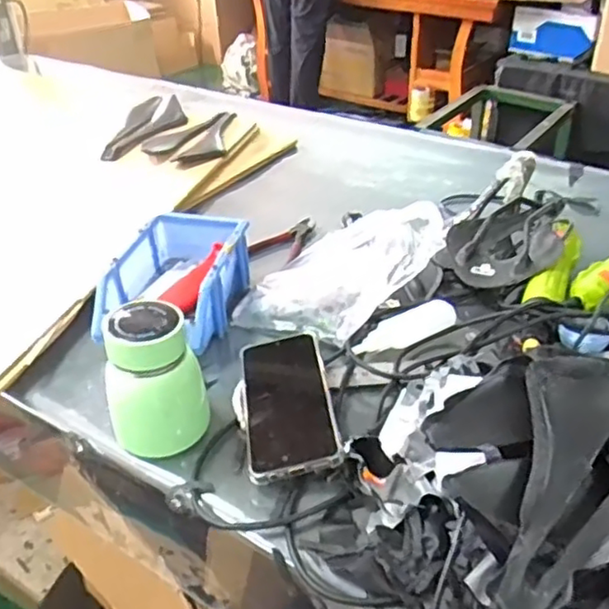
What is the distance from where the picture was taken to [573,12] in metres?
2.537

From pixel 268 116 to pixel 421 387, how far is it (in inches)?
28.83

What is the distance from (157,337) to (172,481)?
0.429ft

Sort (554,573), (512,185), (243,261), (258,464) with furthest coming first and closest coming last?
(512,185) > (243,261) > (258,464) > (554,573)

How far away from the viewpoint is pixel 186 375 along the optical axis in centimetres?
55.3

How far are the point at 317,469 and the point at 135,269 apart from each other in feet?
1.095

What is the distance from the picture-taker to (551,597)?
1.272 feet

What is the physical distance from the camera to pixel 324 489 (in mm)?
531

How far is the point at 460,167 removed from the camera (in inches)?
40.00

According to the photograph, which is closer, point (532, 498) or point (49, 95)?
point (532, 498)

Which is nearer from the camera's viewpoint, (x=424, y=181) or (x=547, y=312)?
(x=547, y=312)

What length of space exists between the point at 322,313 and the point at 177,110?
2.170 ft

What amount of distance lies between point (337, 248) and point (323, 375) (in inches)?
6.12

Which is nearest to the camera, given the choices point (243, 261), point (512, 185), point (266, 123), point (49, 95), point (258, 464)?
point (258, 464)

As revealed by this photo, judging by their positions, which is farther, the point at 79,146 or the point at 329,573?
the point at 79,146

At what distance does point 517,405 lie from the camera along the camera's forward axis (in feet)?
1.593

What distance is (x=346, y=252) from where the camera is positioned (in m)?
0.689

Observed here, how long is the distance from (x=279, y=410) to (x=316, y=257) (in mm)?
205

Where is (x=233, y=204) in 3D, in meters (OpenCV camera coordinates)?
(-0.109, -0.155, 1.009)

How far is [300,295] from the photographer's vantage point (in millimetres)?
710

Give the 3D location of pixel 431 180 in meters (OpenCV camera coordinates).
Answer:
(0.200, -0.196, 1.028)

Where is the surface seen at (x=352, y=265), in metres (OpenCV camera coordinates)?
(0.050, -0.041, 0.681)

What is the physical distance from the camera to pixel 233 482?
1.807ft
